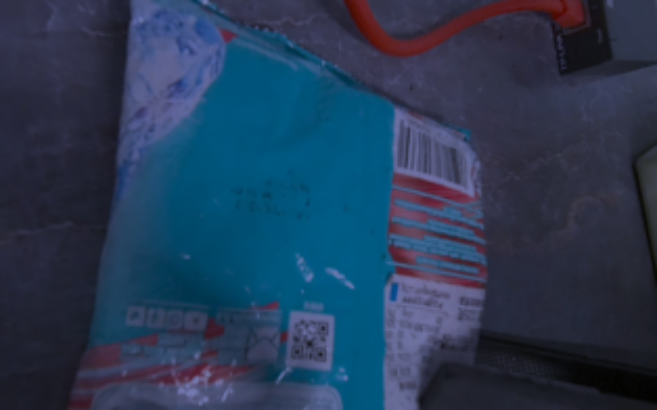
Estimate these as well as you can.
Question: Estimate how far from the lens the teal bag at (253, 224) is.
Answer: 0.105 m

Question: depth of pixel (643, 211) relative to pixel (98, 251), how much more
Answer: 0.270 m

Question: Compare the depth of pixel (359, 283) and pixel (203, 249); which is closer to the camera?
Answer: Pixel (203, 249)

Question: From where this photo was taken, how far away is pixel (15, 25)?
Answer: 0.089 m

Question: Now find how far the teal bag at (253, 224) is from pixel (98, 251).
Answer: 0.036 m

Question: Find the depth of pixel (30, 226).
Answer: 0.088 m

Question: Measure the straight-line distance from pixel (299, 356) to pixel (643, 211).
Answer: 0.342 m

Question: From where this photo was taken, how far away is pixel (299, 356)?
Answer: 0.110 m

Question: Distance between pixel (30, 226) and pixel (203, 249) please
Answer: 0.037 m

